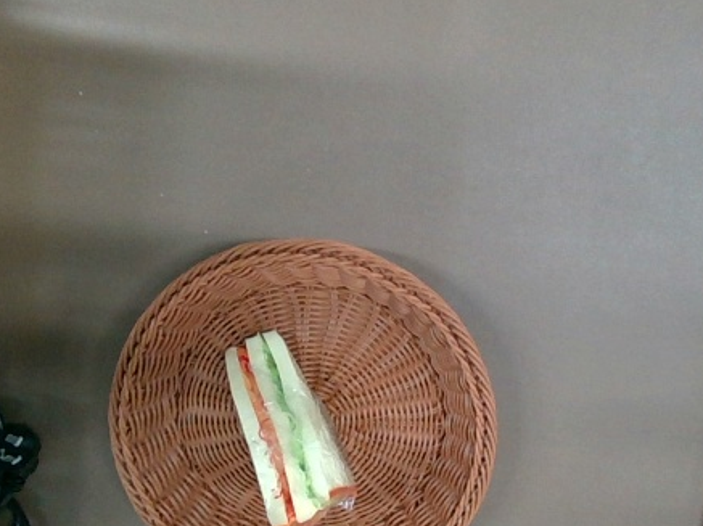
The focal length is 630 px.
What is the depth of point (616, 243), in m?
0.496
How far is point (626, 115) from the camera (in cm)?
47.7
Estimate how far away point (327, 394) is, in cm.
50.8
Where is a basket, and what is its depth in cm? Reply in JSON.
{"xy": [409, 343], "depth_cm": 50.2}
